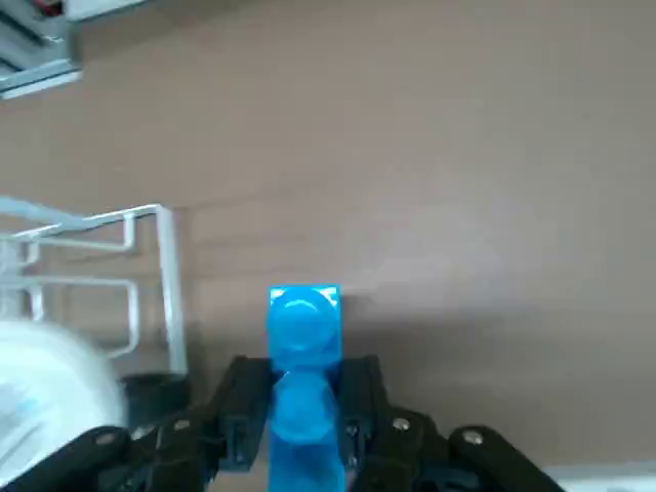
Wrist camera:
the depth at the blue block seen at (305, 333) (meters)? 0.134 m.
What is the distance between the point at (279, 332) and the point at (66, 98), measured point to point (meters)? 0.290 m.
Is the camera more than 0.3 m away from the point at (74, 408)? No.
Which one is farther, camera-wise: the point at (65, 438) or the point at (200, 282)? The point at (200, 282).
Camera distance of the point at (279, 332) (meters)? 0.134 m.
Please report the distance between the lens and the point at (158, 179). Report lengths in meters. 0.277 m.
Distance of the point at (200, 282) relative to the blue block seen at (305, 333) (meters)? 0.149 m.
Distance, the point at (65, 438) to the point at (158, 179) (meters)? 0.186 m.
